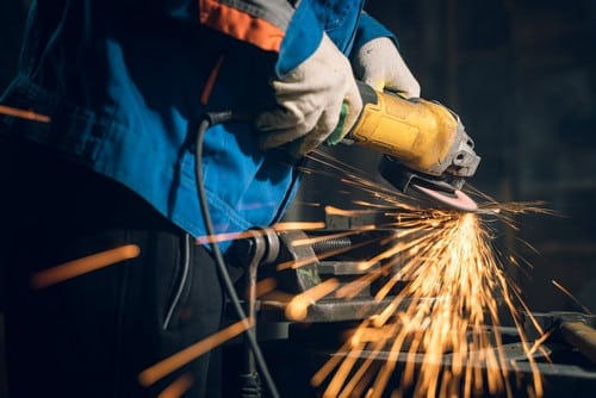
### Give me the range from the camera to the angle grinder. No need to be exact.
The camera is separated from the angle grinder by 1213 millimetres.

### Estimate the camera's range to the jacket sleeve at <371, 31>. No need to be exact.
The jacket sleeve at <371, 31> is at a depth of 1341 millimetres.

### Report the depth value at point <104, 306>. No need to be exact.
The photo places point <104, 306> at a depth of 920 millimetres.

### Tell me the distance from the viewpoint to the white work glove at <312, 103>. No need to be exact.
Relative to the camera, the white work glove at <312, 103> sits at a depth of 966 millimetres.

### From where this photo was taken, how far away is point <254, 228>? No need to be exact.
The camera sees point <254, 228> at a depth of 1026 millimetres.

